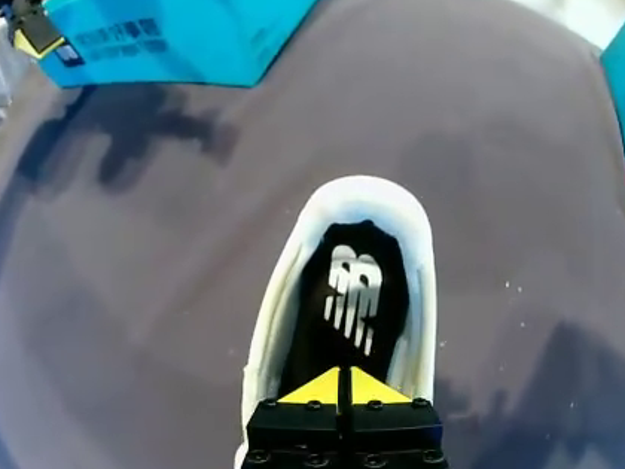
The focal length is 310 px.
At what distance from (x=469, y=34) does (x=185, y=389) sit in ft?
1.448

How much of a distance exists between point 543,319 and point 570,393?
0.072m

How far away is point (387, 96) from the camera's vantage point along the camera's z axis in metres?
0.249

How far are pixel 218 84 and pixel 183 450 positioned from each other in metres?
0.317

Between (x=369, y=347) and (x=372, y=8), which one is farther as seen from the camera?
(x=372, y=8)

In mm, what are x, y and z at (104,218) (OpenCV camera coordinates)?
(-191, -18, 242)

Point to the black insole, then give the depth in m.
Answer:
[351, 289], 0.122 m

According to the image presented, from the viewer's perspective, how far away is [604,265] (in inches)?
7.30

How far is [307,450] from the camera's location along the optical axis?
6.8cm

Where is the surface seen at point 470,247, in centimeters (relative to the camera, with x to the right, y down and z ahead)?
(11.3, 0.9, 20.4)

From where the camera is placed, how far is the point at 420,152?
23.0cm

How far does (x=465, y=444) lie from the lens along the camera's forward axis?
0.535ft

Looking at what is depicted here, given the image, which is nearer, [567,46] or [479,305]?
[479,305]

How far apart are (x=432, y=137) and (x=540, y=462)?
0.931 feet

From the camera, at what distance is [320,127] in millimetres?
244

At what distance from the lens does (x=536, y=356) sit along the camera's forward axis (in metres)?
0.174

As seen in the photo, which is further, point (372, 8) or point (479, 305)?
point (372, 8)

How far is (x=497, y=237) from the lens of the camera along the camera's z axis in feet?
0.669
